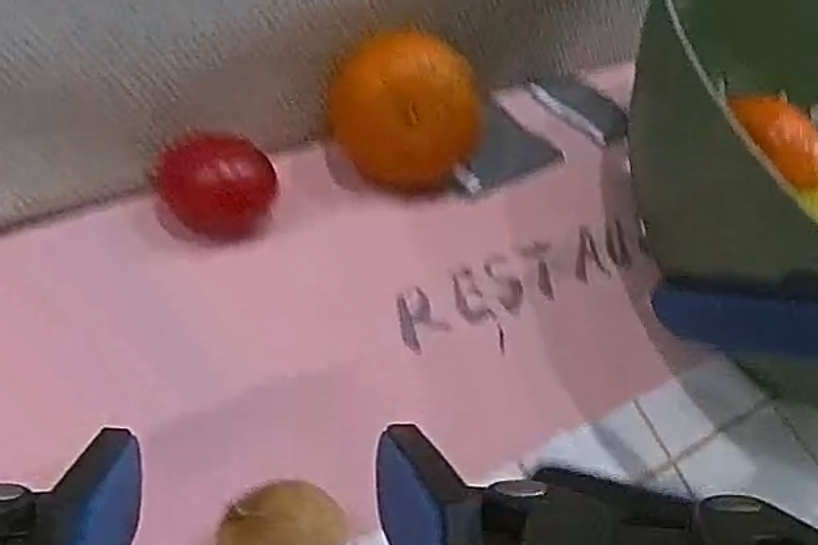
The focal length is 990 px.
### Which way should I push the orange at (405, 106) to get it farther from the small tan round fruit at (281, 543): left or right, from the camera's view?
right

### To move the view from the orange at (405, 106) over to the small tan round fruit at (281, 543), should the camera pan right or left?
left

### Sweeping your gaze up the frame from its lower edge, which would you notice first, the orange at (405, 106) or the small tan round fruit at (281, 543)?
the small tan round fruit

